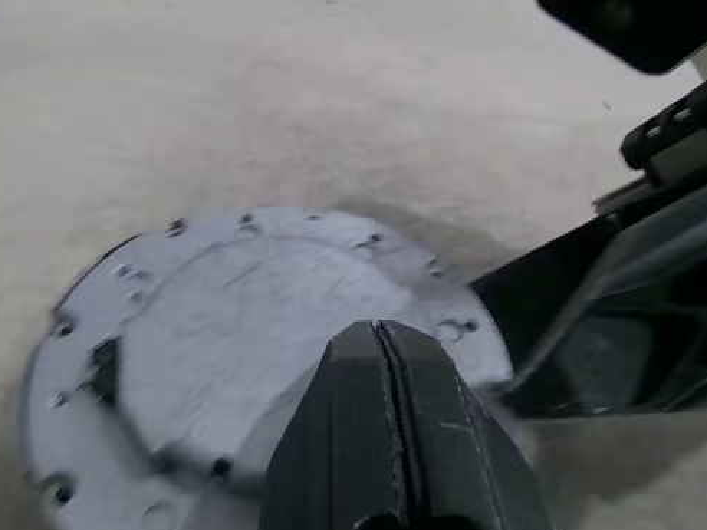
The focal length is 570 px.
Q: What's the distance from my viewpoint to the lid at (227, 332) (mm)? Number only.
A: 108
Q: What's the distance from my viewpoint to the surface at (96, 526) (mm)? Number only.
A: 83
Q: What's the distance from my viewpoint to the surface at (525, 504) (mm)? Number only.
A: 61
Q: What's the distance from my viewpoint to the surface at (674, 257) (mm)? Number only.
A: 86
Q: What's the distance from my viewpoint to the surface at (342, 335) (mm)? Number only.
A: 90
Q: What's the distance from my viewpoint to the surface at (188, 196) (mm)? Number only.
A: 182
